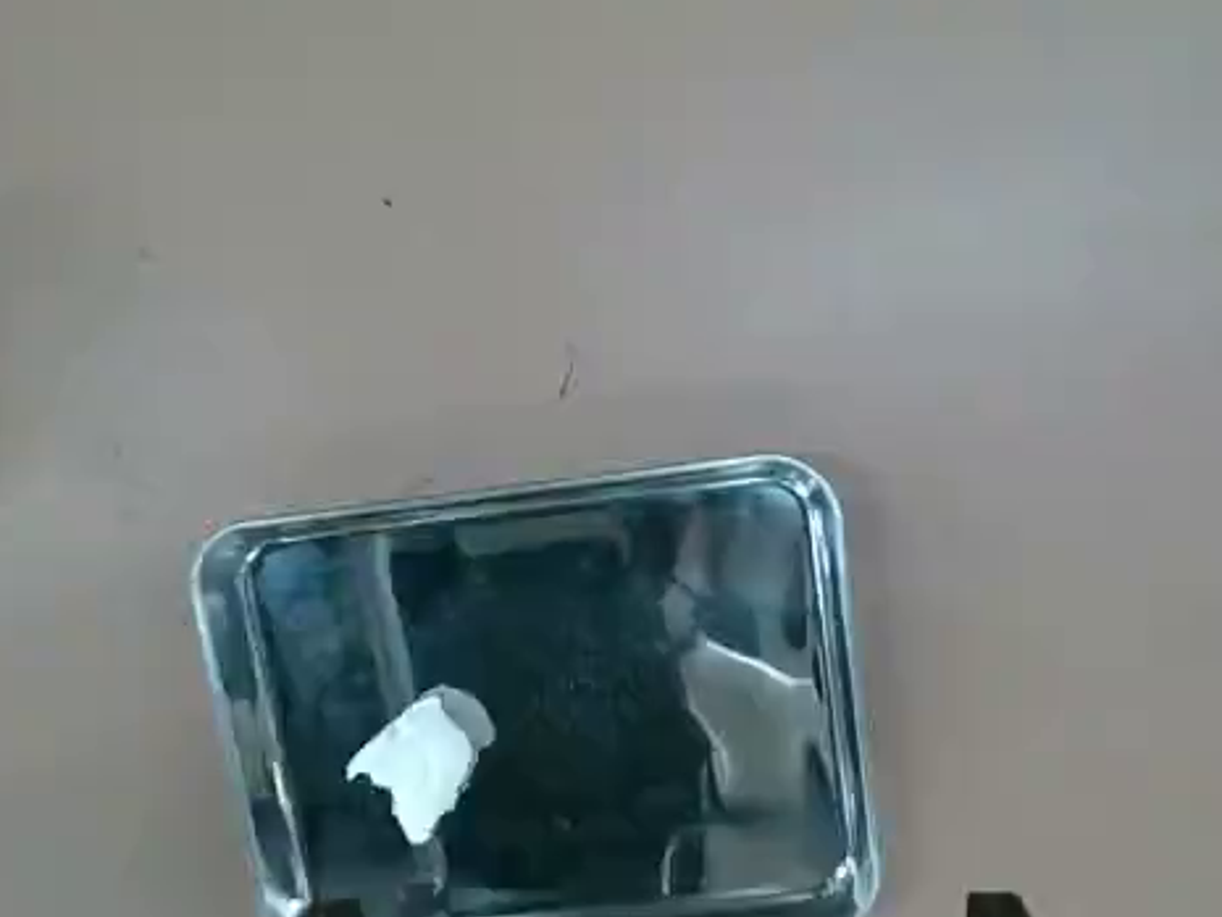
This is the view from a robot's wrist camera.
[request] Which object is smaller, the small white scrap near 421,758 or the untouched metal tray near 642,626, in terms of real physical size?
[reply] The small white scrap
[request] In which horizontal direction must the small white scrap near 421,758 be translated to be centred in the frame?
[reply] Right
[request] In terms of the image's left and right, which way does the untouched metal tray near 642,626 go to reach the small white scrap near 421,758?
[reply] Left
